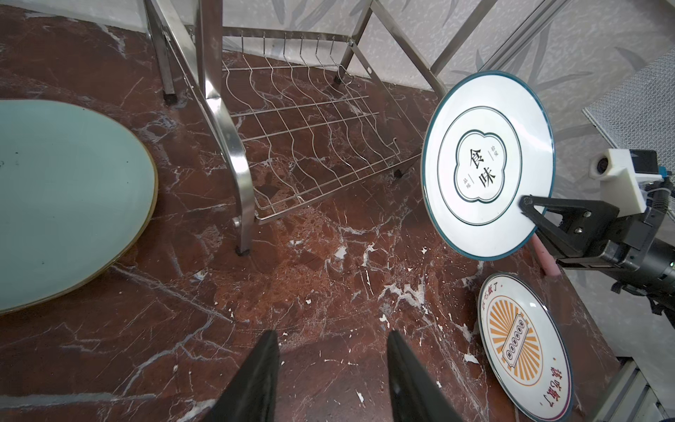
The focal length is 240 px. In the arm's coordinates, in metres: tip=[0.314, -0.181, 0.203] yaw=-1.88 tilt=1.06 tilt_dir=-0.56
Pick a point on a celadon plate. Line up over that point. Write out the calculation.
Celadon plate: pixel (78, 170)
Where the gripper would land: (259, 357)
Offset right in the image ≈ -0.207 m
Offset up in the image ≈ 0.155 m
Image right, in the arm's axes = (cos(yaw), sin(yaw)) = (cos(-1.88), sin(-1.88)) = (-0.304, -0.953)
Image up, in the arm's axes = (-sin(yaw), cos(yaw)) = (0.953, -0.304)
Move = offset right × image right + offset up × image up = -0.207 × (-0.304, -0.953) + 0.155 × (0.953, -0.304) = (0.211, 0.150) m
New position = tip + move = (0.314, -0.181) + (0.211, 0.150) = (0.525, -0.031) m
Distance to move = √(0.211² + 0.150²) = 0.259 m
Lined up before the move (within 0.02 m)? 0.259 ≥ 0.02, so no
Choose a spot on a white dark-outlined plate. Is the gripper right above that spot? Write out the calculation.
White dark-outlined plate: pixel (488, 151)
Where the gripper would land: (259, 357)
Offset right in the image ≈ 0.212 m
Offset up in the image ≈ 0.197 m
Image right, in the arm's axes = (cos(yaw), sin(yaw)) = (cos(-1.88), sin(-1.88)) = (-0.304, -0.953)
Image up, in the arm's axes = (-sin(yaw), cos(yaw)) = (0.953, -0.304)
Move = offset right × image right + offset up × image up = 0.212 × (-0.304, -0.953) + 0.197 × (0.953, -0.304) = (0.123, -0.262) m
New position = tip + move = (0.314, -0.181) + (0.123, -0.262) = (0.437, -0.443) m
Distance to move = √(0.123² + (-0.262)²) = 0.289 m
Lined up (within 0.02 m)? 0.289 ≥ 0.02, so no
